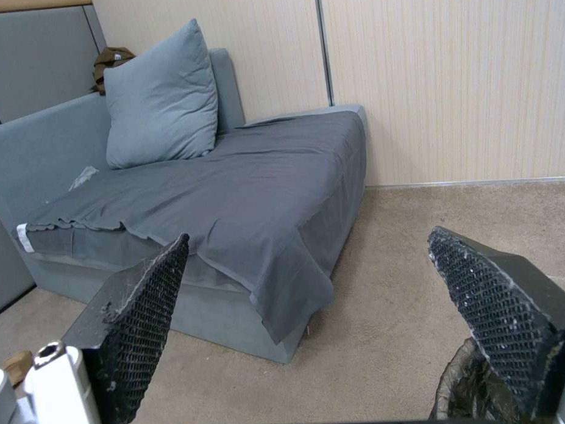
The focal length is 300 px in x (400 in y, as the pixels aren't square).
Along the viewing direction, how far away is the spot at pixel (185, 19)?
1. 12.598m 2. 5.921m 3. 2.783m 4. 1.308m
4
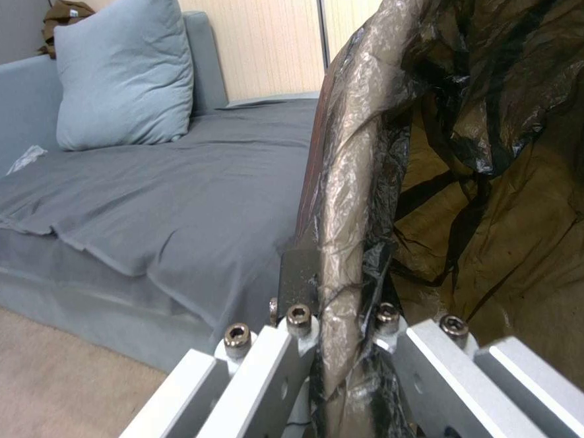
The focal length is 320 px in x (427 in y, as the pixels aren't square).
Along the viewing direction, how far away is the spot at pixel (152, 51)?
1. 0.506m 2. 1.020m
2
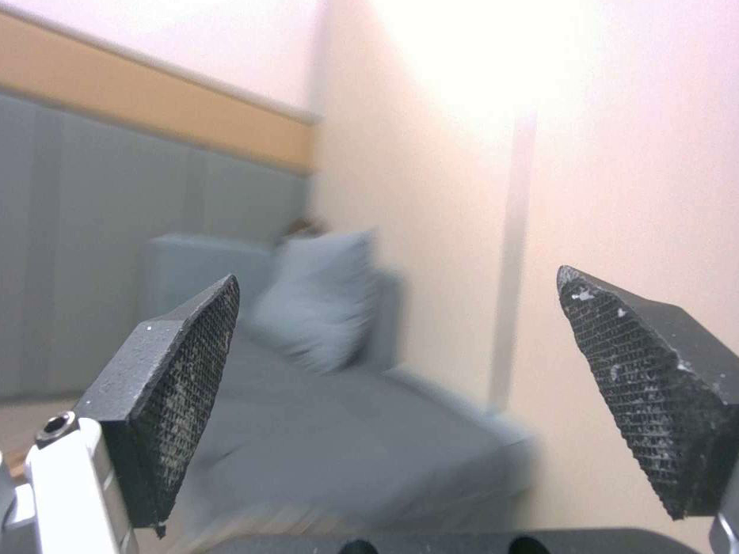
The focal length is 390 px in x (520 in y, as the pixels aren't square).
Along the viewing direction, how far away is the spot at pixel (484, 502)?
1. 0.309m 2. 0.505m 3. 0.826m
3
